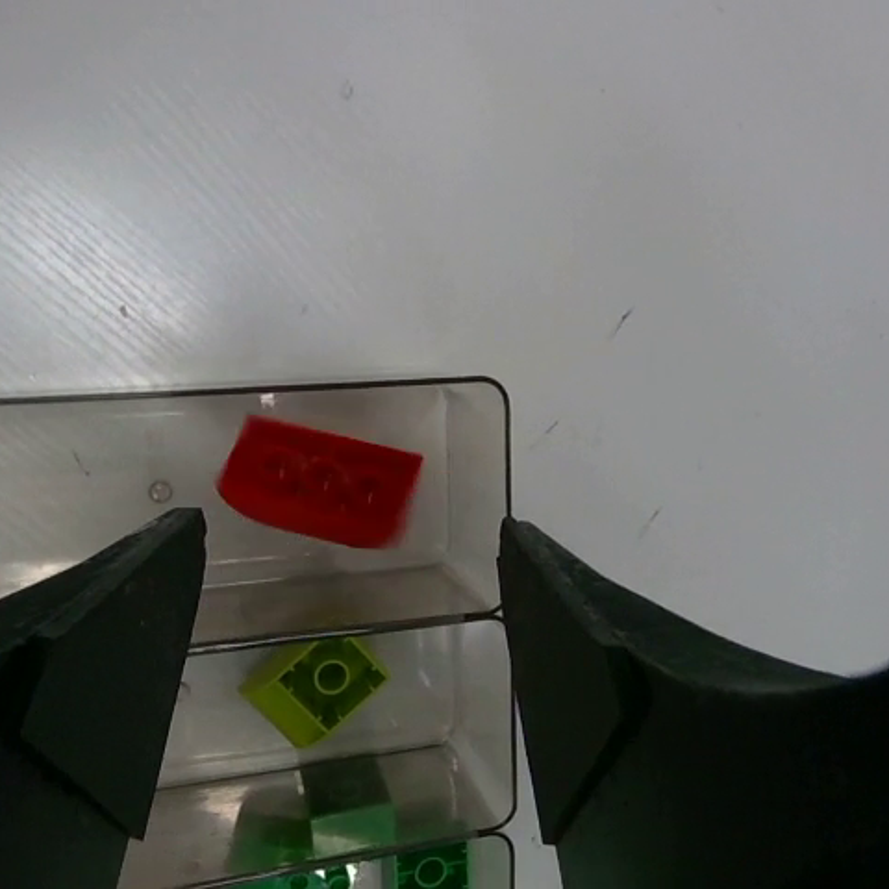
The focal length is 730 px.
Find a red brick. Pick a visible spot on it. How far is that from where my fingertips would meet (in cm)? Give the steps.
Where the fingertips would meet: at (346, 532), depth ~ 14.9 cm
Red brick: at (323, 484), depth ~ 25.2 cm
Forward = object depth - fingertip depth = 25.2 - 14.9 = 10.3 cm
Right of the fingertips ~ -1.2 cm
Down from the fingertips ~ -0.5 cm
Straight-line distance = sqrt(forward**2 + right**2 + down**2) = sqrt(10.3**2 + (-1.2)**2 + (-0.5)**2) = 10.4 cm
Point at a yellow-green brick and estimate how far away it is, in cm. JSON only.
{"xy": [319, 680], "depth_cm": 27.2}
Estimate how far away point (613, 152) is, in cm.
29.9
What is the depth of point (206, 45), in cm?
26.1
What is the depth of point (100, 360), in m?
0.264
